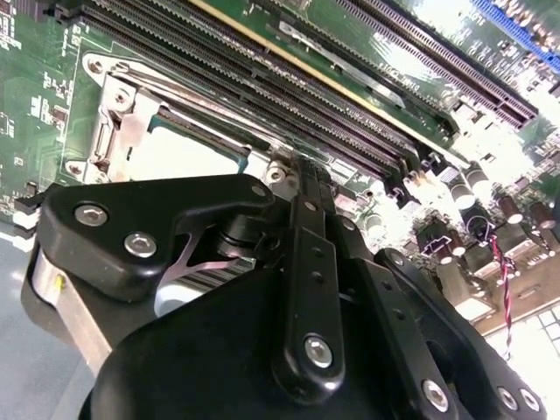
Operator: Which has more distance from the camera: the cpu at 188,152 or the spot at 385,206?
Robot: the spot at 385,206
